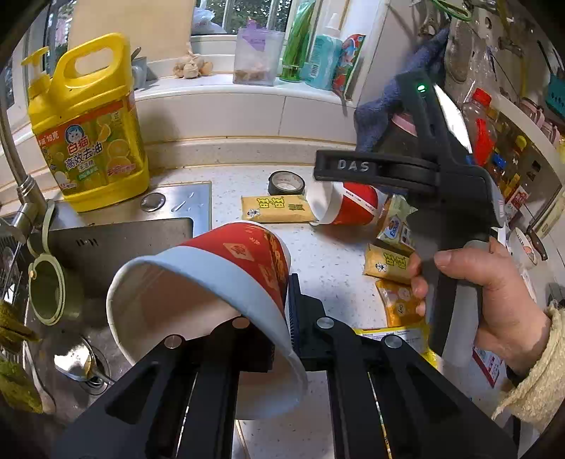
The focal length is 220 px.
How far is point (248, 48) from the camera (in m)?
0.237
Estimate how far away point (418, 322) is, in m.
0.192
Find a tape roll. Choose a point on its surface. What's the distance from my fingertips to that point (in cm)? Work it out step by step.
Where the fingertips would meet: pixel (283, 286), depth: about 13.1 cm
Tape roll: pixel (286, 182), depth: about 29.3 cm
Forward = object depth - fingertip depth = 29.3 - 13.1 = 16.2 cm
Right of the fingertips: about 0.3 cm
Down from the fingertips: about -10.0 cm
Distance = sqrt(forward^2 + right^2 + down^2) = sqrt(16.2^2 + 0.3^2 + (-10.0)^2) = 19.0 cm
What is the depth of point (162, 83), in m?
0.247
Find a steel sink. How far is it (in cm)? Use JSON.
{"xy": [106, 240], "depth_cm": 20.1}
